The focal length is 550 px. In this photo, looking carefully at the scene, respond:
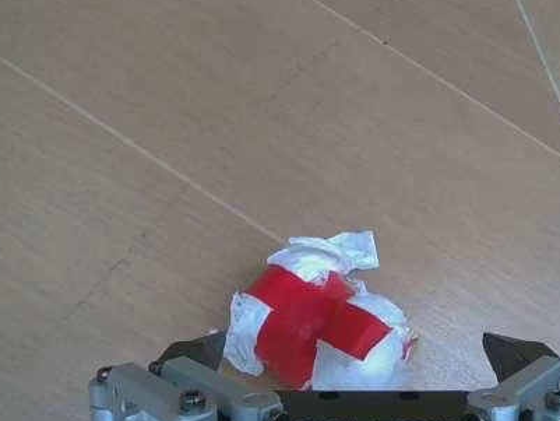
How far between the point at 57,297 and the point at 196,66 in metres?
0.140

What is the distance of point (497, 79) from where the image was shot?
325mm

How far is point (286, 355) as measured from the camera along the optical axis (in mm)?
212

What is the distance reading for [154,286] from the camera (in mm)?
258

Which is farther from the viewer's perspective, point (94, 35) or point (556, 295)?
point (94, 35)

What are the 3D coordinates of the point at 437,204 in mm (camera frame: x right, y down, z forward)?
(85, -3, 288)

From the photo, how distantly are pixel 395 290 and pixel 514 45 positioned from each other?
18.5 centimetres

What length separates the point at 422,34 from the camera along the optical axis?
1.091ft

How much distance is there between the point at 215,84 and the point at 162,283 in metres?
0.113

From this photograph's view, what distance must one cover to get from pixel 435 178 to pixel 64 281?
0.632 feet

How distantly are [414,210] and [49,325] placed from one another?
18.3 cm

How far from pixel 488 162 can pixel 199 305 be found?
17.7cm

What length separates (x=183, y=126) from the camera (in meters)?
0.291

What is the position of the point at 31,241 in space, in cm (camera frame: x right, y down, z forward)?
(-11.3, 1.4, 26.0)

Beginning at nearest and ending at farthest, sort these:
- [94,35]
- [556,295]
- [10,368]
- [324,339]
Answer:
[324,339]
[10,368]
[556,295]
[94,35]

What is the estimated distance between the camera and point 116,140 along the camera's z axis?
28.3 cm

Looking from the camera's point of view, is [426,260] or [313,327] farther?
[426,260]

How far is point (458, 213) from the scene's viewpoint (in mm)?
288

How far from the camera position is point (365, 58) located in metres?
0.320

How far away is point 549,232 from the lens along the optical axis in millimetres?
289

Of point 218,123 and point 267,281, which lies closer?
point 267,281

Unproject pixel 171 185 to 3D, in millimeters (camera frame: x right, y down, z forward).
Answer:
(-53, -12, 277)

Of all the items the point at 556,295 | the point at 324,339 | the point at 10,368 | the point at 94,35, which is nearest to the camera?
the point at 324,339
